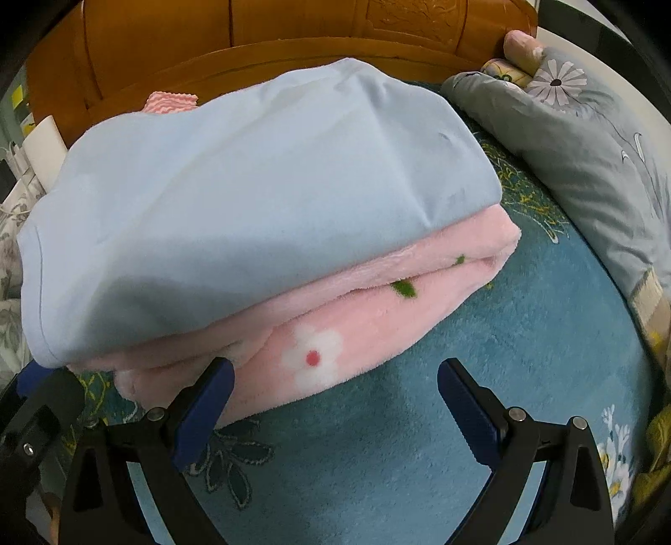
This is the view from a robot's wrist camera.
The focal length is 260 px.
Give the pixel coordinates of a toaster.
No toaster in view
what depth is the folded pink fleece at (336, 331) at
0.126 meters
